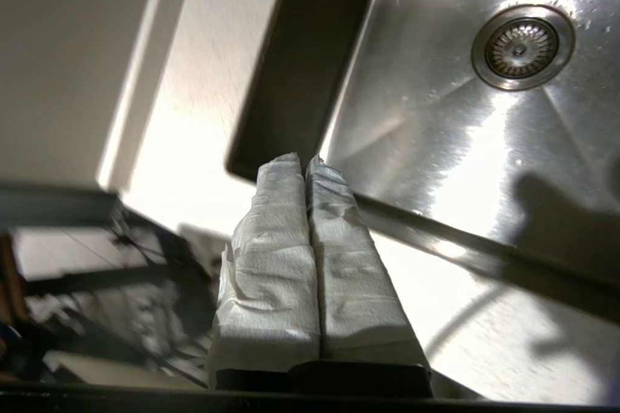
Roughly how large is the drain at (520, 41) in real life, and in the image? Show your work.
Real size ≈ 11.1 cm
Edges: (510, 9), (535, 85)
Apparent size = √((535 - 510)² + (85 - 9)²) = 80 px
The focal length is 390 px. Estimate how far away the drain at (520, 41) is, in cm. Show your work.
Distance from the camera = focal length × real size / apparent size = 390 × 11.1 / 80 = 54.1 cm
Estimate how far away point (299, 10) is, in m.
0.502
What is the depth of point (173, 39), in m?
0.527
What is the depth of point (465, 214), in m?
0.548
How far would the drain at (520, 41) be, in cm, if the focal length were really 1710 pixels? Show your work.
Distance from the camera = focal length × real size / apparent size = 1710 × 11.1 / 80 = 237.3 cm
